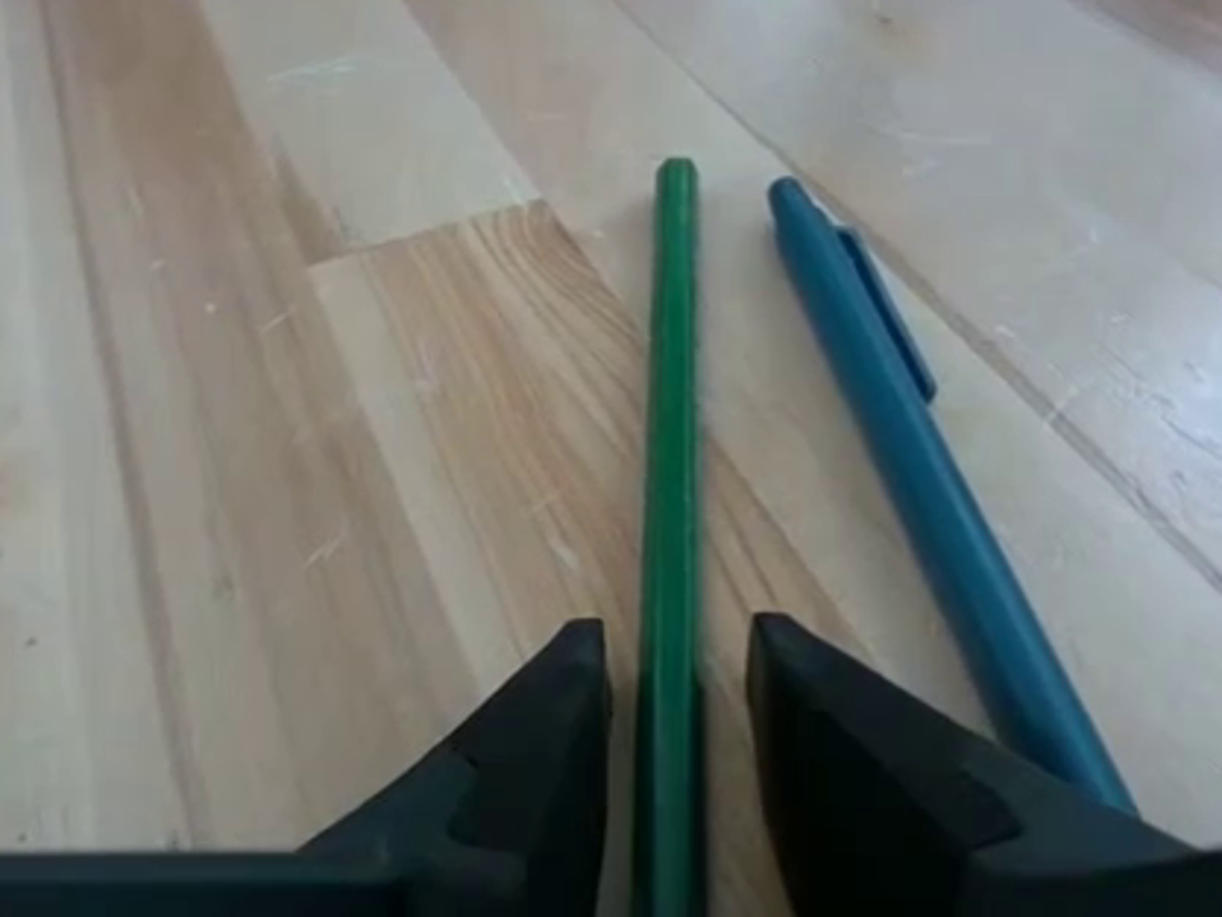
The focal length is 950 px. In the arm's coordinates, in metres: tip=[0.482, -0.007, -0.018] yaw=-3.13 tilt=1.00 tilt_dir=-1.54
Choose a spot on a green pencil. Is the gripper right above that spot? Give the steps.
Green pencil: at (669, 464)
Where the gripper would land: (671, 664)
Gap right in the picture ≈ 0.000 m
Gap up in the picture ≈ 0.012 m
Picture right, in the arm's axes = (cos(yaw), sin(yaw)) = (cos(-3.13), sin(-3.13)) = (-1.000, -0.012)
Picture up, in the arm's axes = (-sin(yaw), cos(yaw)) = (0.012, -1.000)
Move = gap right · picture right + gap up · picture up = 0.000 · (-1.000, -0.012) + 0.012 · (0.012, -1.000) = (0.000, -0.012) m
New position = tip + move = (0.482, -0.007) + (0.000, -0.012) = (0.482, -0.019) m
Distance to move = √(0.000² + (-0.012)²) = 0.012 m
Lined up (within 0.02 m)? 0.012 < 0.02, so yes
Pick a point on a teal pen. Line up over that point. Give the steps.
Teal pen: at (921, 464)
Where the gripper would land: (671, 664)
Gap right in the picture ≈ 0.026 m
Gap up in the picture ≈ 0.011 m
Picture right, in the arm's axes = (cos(yaw), sin(yaw)) = (cos(-3.13), sin(-3.13)) = (-1.000, -0.012)
Picture up, in the arm's axes = (-sin(yaw), cos(yaw)) = (0.012, -1.000)
Move = gap right · picture right + gap up · picture up = 0.026 · (-1.000, -0.012) + 0.011 · (0.012, -1.000) = (-0.026, -0.011) m
New position = tip + move = (0.482, -0.007) + (-0.026, -0.011) = (0.456, -0.018) m
Distance to move = √((-0.026)² + (-0.011)²) = 0.028 m
Lined up before moving (within 0.02 m)? 0.028 ≥ 0.02, so no
